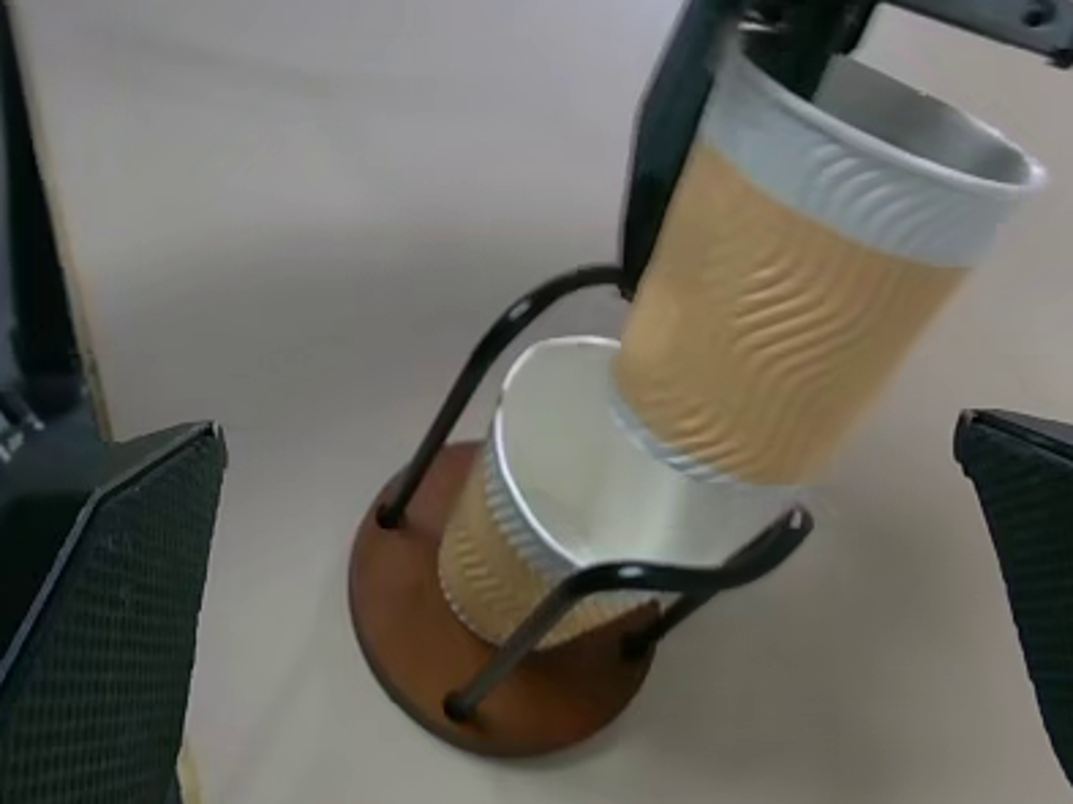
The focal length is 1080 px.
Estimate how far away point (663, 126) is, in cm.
25.2
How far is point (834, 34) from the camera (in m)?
0.23
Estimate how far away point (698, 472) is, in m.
0.26
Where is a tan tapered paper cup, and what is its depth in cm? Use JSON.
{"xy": [831, 216], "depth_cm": 20.8}
